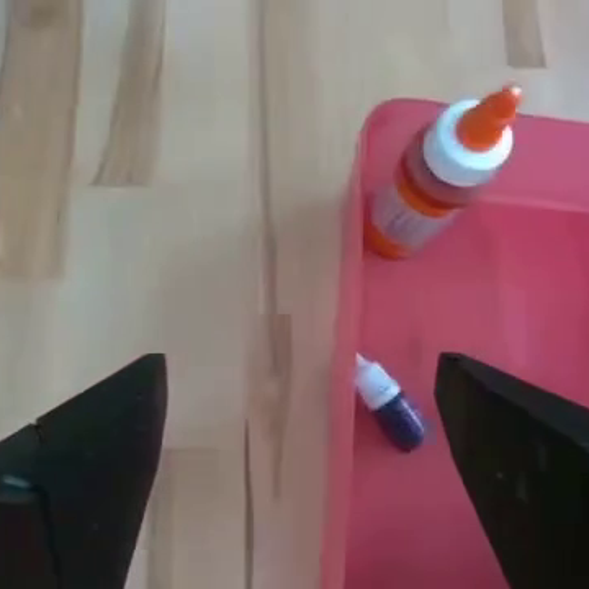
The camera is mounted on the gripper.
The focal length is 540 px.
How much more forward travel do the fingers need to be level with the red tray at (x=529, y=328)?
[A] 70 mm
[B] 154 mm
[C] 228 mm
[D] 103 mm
B
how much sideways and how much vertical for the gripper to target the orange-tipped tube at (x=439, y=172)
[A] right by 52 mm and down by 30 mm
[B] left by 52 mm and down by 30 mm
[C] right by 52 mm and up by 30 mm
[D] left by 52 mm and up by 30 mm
C
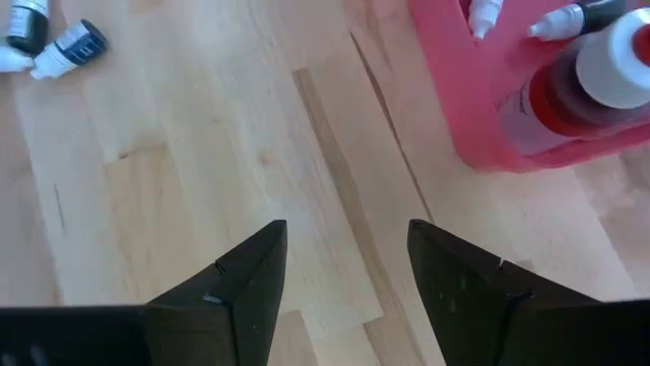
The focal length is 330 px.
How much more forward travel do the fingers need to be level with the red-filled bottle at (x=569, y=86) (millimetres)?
24 mm
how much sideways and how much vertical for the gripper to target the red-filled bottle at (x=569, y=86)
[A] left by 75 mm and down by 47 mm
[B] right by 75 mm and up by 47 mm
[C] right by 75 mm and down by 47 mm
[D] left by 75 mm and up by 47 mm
B
